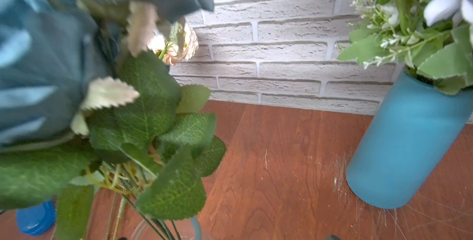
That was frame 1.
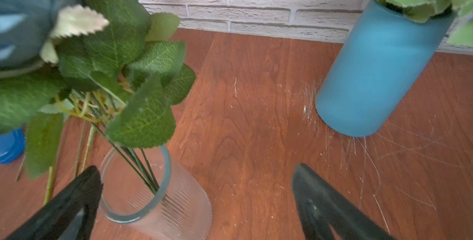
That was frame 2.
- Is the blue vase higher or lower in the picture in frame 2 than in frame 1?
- Higher
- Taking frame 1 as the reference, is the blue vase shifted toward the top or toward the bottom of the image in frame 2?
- Toward the top
